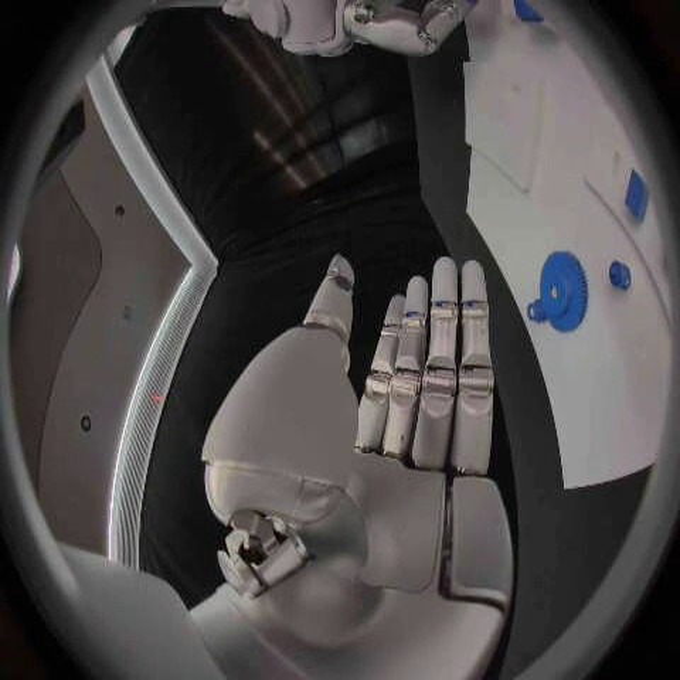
point [274, 284] z distance from camera: 1.19 meters
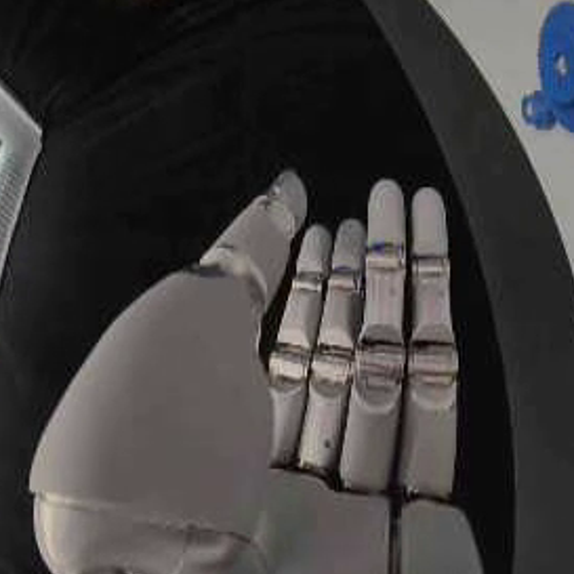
point [104, 43] z distance from camera: 1.02 meters
